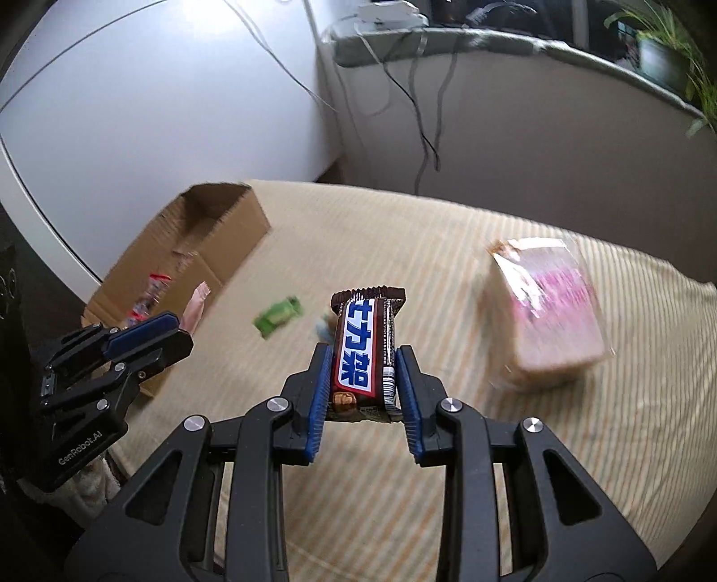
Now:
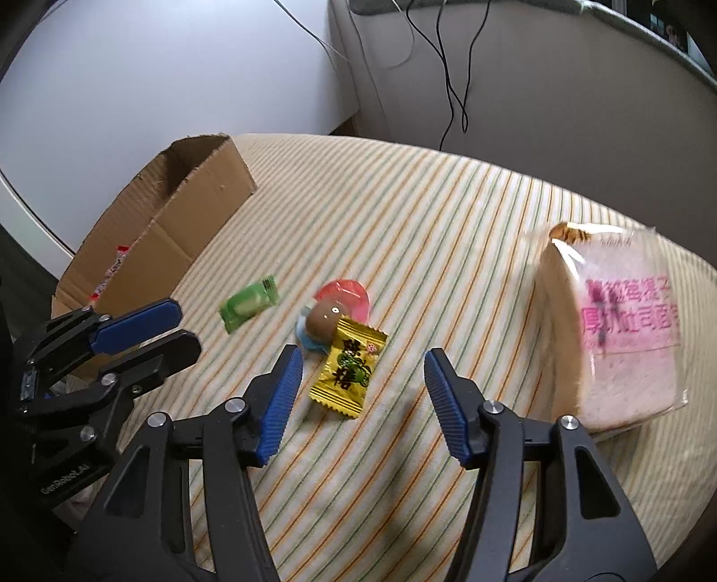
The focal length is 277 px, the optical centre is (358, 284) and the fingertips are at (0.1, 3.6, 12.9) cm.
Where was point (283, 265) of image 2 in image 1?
[302, 285]
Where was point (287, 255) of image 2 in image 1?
[304, 278]
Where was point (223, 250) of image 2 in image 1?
[250, 276]
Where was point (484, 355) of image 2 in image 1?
[451, 336]
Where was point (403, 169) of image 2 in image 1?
[385, 211]
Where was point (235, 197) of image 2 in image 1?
[255, 235]
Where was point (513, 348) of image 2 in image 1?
[472, 331]
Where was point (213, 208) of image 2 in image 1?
[239, 244]
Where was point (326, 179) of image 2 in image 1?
[327, 220]
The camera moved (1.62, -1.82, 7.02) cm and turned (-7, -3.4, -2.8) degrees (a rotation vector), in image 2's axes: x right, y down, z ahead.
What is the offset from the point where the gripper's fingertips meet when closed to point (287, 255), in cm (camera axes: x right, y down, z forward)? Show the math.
In image 1: (304, 278)
Lens distortion: small
Without the rotation = (304, 278) rotated by (7, 3.4, 2.8) degrees = (322, 242)
Parallax in x = 322 - 287 = 35 px
Pixels from centre = 322 - 358 = -36 px
Depth = (focal length * move right - pixels from centre * move ahead) / parallax = (277 * 1.62 - (-36) * 7.02) / 35 = (448.74 - (-252.72)) / 35 = 701.46 / 35 = 20.0 cm
Right of the camera = (x - centre x) * depth / focal length = (287 - 358) * 20.0 / 277 = -5.1 cm
Down from the camera = (y - centre y) * depth / focal length = (255 - 284) * 20.0 / 277 = -2.1 cm
From the fingertips = (right, down, depth) - fingertips = (-5.1, -2.1, 20.0) - (0.1, 3.6, 12.9) = (-5.2, -5.7, 7.1) cm
Between the fingers? no
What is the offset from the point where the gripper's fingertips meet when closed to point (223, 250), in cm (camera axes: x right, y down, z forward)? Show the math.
In image 1: (250, 276)
Lens distortion: too large to triangulate
Depth ≈ 21.5 cm
Right of the camera ≈ -11.5 cm
Down from the camera ≈ -2.9 cm
From the fingertips = (right, down, depth) - fingertips = (-11.5, -2.9, 21.5) - (0.1, 3.6, 12.9) = (-11.6, -6.5, 8.6) cm
Between the fingers? no
